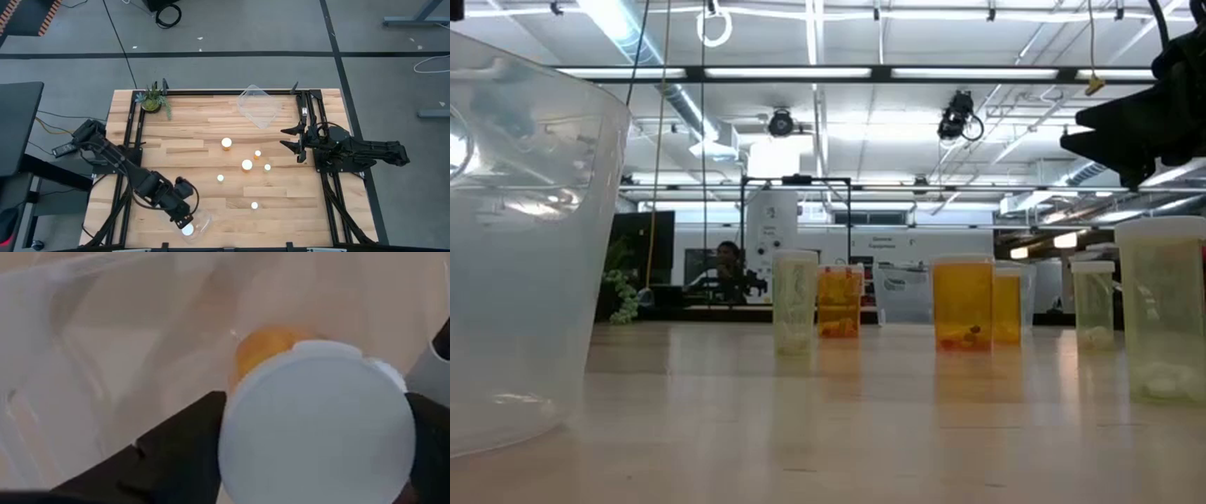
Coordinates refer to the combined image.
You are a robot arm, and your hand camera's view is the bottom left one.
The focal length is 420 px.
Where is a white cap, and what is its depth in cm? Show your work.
Position in the image: (316, 443)
Endpoints: (222, 419), (413, 457)
Apparent span = √((413 - 222)² + (457 - 419)²) = 195 px
Actual span ≈ 4.4 cm
Depth = focal length · actual span / apparent span = 420 · 4.4 / 195 = 9.5 cm
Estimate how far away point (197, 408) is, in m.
0.092
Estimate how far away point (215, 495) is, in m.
0.095
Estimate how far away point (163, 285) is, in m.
0.228
